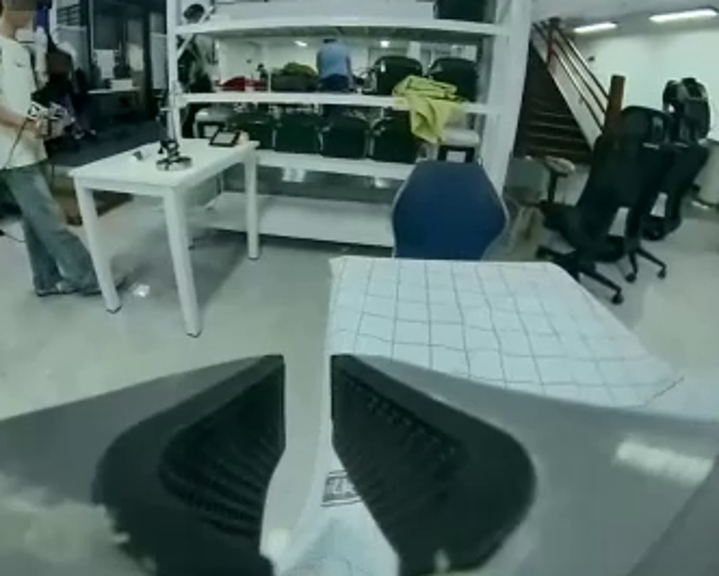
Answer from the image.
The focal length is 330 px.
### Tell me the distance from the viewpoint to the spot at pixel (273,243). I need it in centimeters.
216.1 centimeters.

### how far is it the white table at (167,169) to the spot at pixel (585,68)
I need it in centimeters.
570.9 centimeters.

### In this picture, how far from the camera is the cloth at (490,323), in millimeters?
687 millimeters.

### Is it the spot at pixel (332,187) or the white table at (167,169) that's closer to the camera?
The white table at (167,169).

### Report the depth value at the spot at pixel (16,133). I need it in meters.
0.884 meters.

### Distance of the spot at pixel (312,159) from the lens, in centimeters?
178.1 centimeters.

